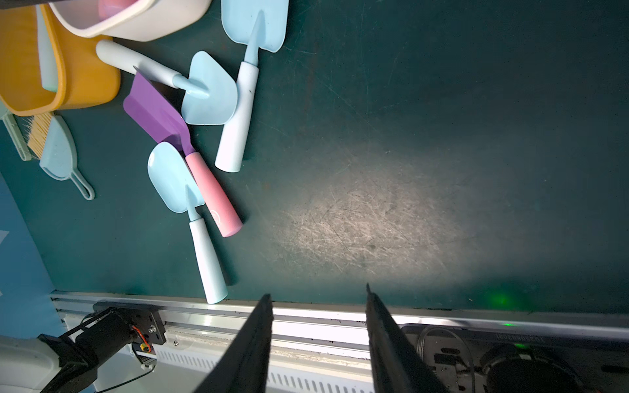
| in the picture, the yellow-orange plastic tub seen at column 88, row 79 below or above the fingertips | above |
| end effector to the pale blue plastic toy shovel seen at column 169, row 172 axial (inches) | 7.8 |
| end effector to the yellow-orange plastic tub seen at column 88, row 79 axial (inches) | 8.5 |
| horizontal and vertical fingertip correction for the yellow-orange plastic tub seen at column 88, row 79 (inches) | 10.4 left / 3.1 up |
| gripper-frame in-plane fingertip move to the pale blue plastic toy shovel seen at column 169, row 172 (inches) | 7.5 left / 0.9 down |
